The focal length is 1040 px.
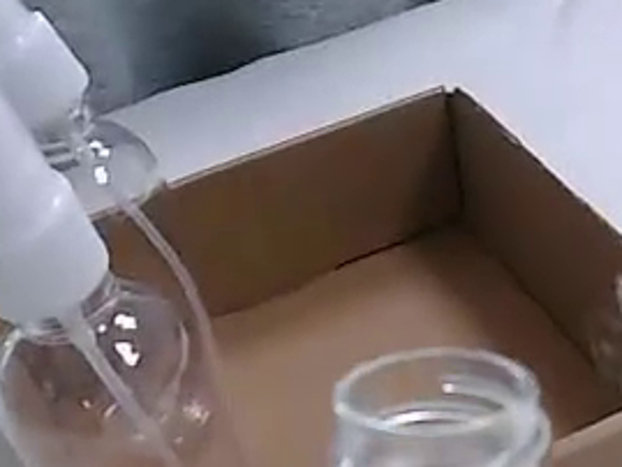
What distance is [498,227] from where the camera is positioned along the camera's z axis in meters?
0.357

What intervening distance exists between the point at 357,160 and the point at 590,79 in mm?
168

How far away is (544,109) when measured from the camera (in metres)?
0.460

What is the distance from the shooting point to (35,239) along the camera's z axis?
0.203 metres

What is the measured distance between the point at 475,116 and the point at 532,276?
56mm

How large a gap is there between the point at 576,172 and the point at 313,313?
0.128 metres

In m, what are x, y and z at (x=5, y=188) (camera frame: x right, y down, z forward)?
(-0.055, -0.008, 0.198)

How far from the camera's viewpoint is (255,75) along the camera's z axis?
543 millimetres

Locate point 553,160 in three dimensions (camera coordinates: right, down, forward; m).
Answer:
(0.100, -0.030, 0.426)

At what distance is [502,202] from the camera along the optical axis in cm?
34.8

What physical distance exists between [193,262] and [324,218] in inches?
1.85

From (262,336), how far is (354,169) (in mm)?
66

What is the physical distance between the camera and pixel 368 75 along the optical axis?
517 millimetres

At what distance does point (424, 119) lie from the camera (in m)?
0.358

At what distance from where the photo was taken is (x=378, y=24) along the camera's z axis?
0.559 meters

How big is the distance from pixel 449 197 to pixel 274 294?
73 mm

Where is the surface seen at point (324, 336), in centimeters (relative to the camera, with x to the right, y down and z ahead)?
(0.5, 3.5, 35.8)

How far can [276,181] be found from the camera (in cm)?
34.7
